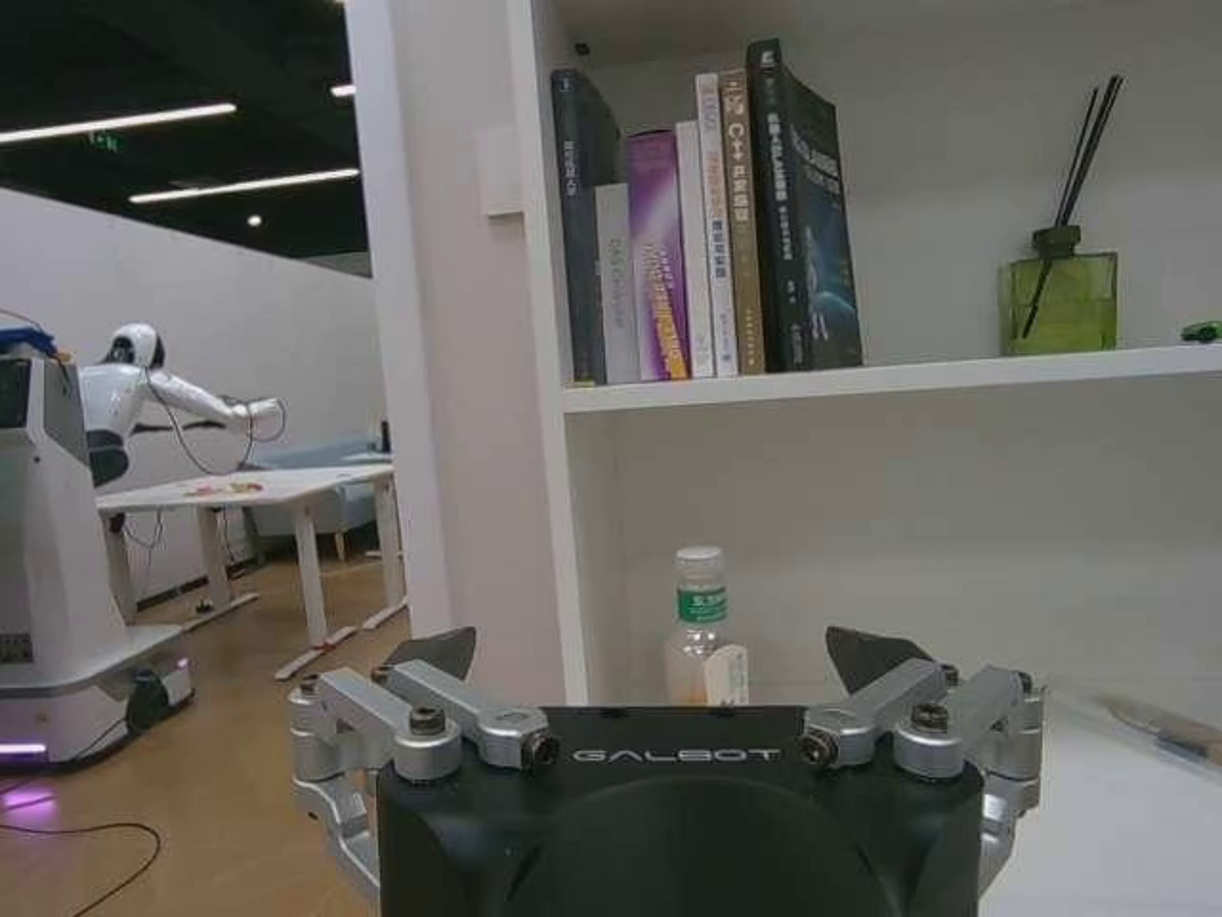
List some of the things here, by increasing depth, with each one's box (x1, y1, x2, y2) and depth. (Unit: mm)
- white table: [981, 693, 1222, 917]; 544 mm
- book: [720, 69, 766, 374]; 572 mm
- book: [695, 73, 739, 376]; 582 mm
- book: [748, 40, 863, 371]; 605 mm
- small green object: [678, 586, 727, 625]; 609 mm
- clear plastic bottle: [664, 546, 727, 705]; 610 mm
- book: [674, 120, 714, 378]; 611 mm
- book: [626, 130, 689, 380]; 616 mm
- book: [552, 69, 622, 384]; 618 mm
- book: [596, 183, 640, 384]; 629 mm
- green reed diffuser: [1001, 75, 1123, 355]; 701 mm
- white robot: [0, 325, 283, 766]; 2348 mm
- white table: [97, 464, 407, 680]; 3138 mm
- gray sofa: [244, 439, 376, 562]; 5110 mm

